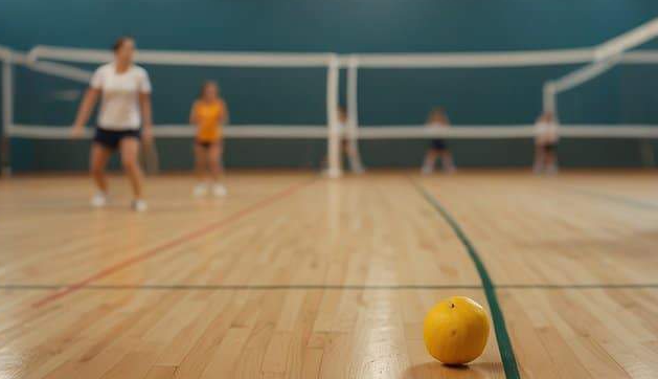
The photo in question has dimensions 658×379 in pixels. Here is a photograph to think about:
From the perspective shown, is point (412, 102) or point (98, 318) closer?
point (98, 318)

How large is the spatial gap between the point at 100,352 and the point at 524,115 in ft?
53.2

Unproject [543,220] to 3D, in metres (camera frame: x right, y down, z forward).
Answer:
(1.55, 0.22, 5.92)

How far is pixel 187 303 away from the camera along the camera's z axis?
9.40 ft

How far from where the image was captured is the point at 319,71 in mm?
16800

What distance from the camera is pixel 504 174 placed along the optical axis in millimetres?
15776

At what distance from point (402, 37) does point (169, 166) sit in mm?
5600

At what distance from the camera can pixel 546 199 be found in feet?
26.8

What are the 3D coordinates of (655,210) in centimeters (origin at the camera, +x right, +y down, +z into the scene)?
(270, 18, 674)

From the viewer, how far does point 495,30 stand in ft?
57.7

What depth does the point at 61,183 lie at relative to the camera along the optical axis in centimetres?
1199

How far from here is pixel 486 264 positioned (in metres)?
3.76

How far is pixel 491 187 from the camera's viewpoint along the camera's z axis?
1068 centimetres

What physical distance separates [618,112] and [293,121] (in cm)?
658

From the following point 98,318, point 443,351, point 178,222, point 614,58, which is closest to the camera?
point 443,351

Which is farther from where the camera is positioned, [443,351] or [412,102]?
[412,102]

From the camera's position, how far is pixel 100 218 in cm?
629

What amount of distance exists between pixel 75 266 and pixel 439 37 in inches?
583

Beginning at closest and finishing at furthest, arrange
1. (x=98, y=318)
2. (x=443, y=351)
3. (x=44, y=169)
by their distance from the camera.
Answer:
1. (x=443, y=351)
2. (x=98, y=318)
3. (x=44, y=169)

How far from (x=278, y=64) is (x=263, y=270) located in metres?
12.3

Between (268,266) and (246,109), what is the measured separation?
13595 mm

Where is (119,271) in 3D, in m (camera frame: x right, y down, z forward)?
(-0.90, 0.36, 3.62)

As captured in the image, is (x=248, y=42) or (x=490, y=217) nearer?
(x=490, y=217)
